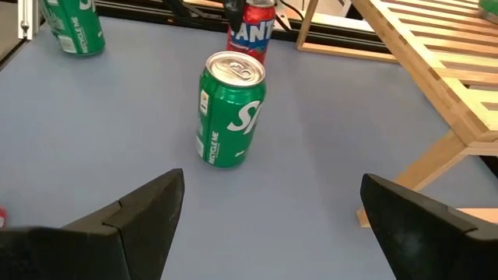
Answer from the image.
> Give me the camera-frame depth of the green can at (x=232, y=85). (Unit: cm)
The camera is 21.9 centimeters from the green can at (x=232, y=85).
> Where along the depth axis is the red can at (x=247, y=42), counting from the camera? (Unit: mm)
It's roughly 377 millimeters from the lens.
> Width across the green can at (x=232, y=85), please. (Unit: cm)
About 5.9 centimeters.
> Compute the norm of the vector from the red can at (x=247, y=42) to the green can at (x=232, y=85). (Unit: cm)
I'd say 18.7 centimeters.
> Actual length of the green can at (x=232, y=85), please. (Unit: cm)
Roughly 12.6 centimeters at its longest.
